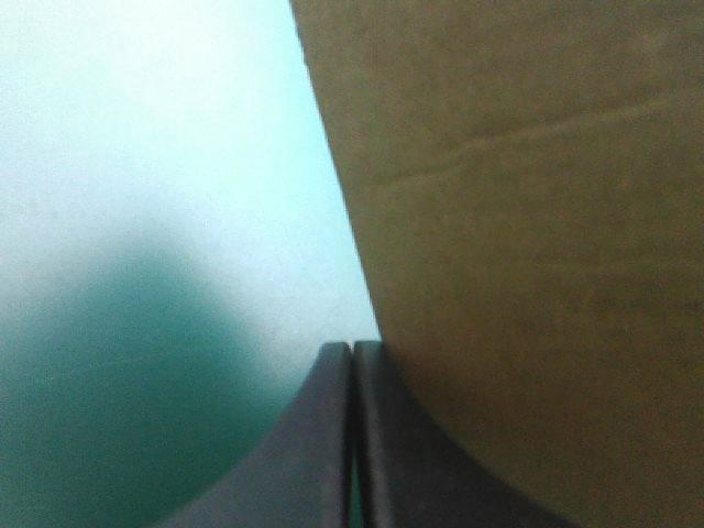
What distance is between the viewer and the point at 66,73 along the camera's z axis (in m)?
0.376

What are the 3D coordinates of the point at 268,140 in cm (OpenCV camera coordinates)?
(-7.1, -8.8, 49.3)

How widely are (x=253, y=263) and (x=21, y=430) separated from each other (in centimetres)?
18.8

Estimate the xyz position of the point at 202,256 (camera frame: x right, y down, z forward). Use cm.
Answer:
(-10.4, 1.4, 39.0)

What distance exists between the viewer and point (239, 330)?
38.5 cm

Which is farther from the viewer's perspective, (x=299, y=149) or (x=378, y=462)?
(x=299, y=149)

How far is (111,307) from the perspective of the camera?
1.078 ft

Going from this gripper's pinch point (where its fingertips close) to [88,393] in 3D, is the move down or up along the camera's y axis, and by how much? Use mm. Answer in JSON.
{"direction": "down", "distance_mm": 54}

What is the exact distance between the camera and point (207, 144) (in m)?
0.438

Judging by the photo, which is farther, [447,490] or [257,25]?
[257,25]

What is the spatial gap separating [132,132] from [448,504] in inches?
15.16

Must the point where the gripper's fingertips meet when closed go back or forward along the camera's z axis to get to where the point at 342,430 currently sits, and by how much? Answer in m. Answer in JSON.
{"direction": "back", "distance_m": 0.036}

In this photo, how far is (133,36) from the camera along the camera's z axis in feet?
1.417

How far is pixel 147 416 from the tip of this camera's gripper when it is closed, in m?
0.240

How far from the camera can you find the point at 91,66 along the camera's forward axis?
39.3 cm

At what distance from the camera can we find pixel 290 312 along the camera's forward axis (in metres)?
0.425

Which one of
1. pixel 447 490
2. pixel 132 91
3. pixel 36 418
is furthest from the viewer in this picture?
pixel 132 91

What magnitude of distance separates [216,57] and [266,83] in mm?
54

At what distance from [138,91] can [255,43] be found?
0.167 metres

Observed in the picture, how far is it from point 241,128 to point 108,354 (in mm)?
231

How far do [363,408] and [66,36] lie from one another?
398 mm

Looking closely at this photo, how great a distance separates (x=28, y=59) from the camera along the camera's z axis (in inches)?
14.16

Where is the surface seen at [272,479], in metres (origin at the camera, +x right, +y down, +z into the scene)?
(-0.009, 0.031, 0.069)

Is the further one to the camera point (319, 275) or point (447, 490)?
point (319, 275)

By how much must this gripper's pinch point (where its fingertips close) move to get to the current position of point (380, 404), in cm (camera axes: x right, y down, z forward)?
(0.4, -0.4, -3.2)

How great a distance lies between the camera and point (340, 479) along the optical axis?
7.0 centimetres

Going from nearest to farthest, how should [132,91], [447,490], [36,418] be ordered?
[447,490] → [36,418] → [132,91]
